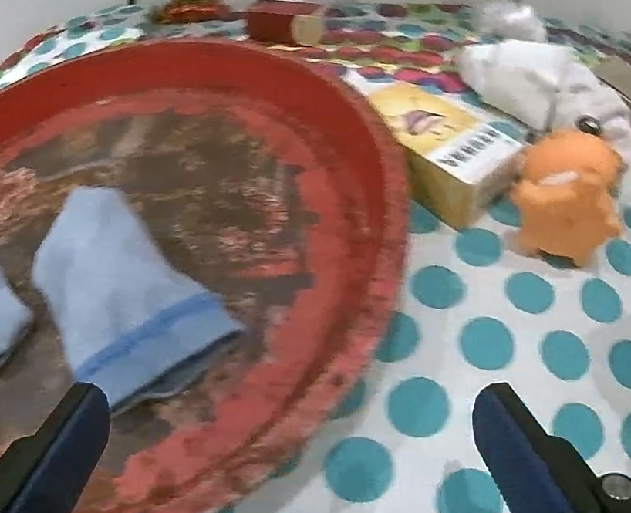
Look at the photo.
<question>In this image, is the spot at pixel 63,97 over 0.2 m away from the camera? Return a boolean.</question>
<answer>True</answer>
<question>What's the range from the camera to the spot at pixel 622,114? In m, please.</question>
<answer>0.226 m</answer>
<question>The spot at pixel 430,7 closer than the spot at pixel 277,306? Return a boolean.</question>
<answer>False</answer>
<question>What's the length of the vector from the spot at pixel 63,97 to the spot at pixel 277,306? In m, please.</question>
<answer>0.247 m</answer>
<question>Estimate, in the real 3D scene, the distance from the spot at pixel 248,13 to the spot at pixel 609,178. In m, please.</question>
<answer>0.299 m</answer>
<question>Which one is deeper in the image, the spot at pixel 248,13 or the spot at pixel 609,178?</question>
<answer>The spot at pixel 248,13</answer>
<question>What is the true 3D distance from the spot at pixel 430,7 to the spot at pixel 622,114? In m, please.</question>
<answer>0.253 m</answer>
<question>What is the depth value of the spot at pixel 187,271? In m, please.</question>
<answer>0.215 m</answer>
